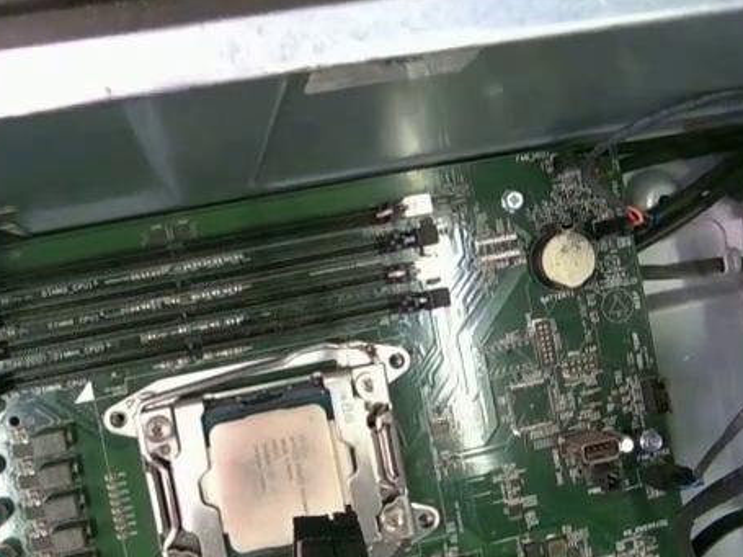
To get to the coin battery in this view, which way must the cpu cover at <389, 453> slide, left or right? Right
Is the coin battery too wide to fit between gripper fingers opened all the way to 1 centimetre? Yes
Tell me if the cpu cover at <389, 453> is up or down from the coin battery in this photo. Down
